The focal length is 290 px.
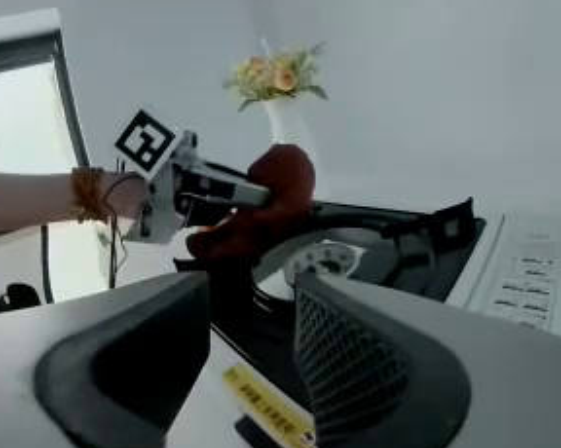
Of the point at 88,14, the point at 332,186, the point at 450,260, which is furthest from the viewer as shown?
the point at 88,14

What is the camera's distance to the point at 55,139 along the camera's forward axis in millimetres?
1224

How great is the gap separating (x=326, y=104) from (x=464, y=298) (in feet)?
4.216

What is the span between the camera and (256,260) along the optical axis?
0.304 m

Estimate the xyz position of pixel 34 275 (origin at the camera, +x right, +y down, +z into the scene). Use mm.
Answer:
(-1064, 301, 1090)

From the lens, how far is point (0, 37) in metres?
0.832

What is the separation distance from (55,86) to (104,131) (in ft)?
1.527

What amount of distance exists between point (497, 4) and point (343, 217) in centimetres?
84.4

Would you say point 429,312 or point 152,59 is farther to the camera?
point 152,59

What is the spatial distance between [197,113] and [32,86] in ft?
2.989

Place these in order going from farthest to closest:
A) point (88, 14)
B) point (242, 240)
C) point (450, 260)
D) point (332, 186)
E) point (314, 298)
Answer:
point (88, 14) → point (332, 186) → point (242, 240) → point (450, 260) → point (314, 298)

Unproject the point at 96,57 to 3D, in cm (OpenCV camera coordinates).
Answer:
(-82.2, -69.3, 99.7)

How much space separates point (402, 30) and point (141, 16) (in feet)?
3.847

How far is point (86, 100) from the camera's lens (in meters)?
1.037

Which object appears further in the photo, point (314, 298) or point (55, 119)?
point (55, 119)

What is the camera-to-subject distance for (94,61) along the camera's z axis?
3.278 feet

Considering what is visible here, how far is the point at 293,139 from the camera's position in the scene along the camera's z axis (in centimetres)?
58.7

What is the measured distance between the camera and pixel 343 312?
83mm

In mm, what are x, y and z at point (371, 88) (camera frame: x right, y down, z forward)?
(381, -527, 1079)

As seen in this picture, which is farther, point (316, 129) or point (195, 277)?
point (316, 129)

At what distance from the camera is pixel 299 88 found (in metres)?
0.507

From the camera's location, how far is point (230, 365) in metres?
0.199

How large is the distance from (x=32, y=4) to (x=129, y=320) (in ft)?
5.006
